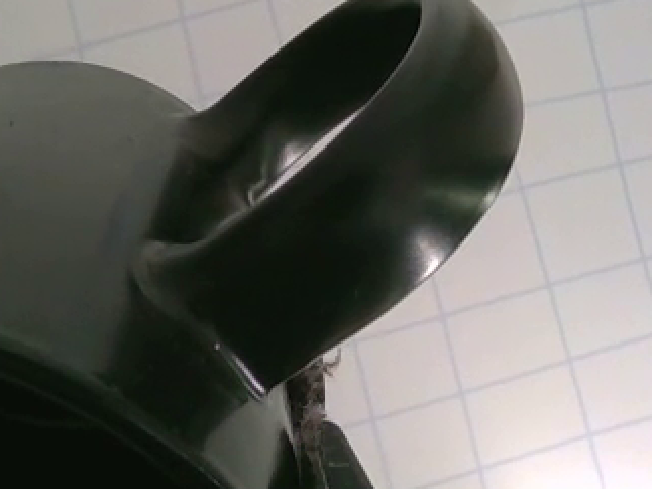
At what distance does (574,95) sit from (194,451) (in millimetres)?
678

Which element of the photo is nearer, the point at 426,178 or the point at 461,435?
the point at 426,178

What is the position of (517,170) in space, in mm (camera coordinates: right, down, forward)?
(162, -63, 685)

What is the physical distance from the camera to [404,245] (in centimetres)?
7.5

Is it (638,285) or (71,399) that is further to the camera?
(638,285)

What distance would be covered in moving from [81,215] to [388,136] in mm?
34

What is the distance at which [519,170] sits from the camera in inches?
26.96

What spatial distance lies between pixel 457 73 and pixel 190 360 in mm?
39

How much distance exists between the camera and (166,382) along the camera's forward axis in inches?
2.76

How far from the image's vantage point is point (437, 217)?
0.248 ft

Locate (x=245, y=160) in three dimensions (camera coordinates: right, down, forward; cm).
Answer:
(-1.3, -1.3, 12.2)

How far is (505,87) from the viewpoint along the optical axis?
0.083 metres

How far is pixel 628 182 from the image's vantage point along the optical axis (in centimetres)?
69.9

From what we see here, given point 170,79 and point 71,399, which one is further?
point 170,79

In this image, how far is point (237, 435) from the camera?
75 mm

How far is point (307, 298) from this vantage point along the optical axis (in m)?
0.076

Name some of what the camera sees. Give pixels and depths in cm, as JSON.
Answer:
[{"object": "handle", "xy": [392, 144], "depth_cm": 7.5}]
